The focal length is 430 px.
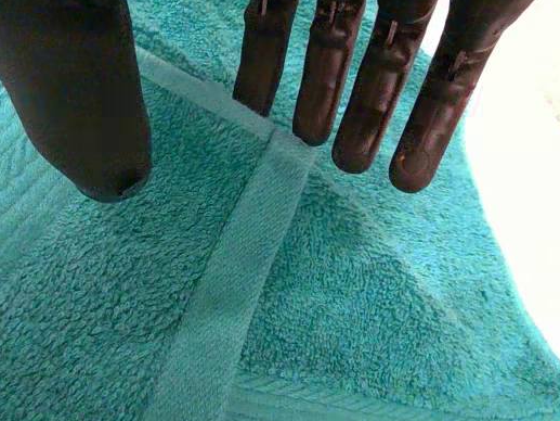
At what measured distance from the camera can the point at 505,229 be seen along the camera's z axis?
11.90 inches

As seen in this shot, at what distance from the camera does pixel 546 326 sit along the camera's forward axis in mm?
270

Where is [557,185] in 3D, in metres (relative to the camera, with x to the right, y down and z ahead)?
(0.270, -0.025, 0.417)

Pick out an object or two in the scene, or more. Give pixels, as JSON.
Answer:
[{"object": "flat hem", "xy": [222, 323]}]

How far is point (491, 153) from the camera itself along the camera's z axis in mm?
357

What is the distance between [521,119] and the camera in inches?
17.88

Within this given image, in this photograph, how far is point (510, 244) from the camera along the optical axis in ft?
0.969

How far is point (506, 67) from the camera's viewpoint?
1.719 ft

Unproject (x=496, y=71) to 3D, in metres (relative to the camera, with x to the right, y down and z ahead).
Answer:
(0.251, -0.161, 0.492)

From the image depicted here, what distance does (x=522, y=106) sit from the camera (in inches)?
18.91

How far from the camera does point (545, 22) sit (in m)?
0.553
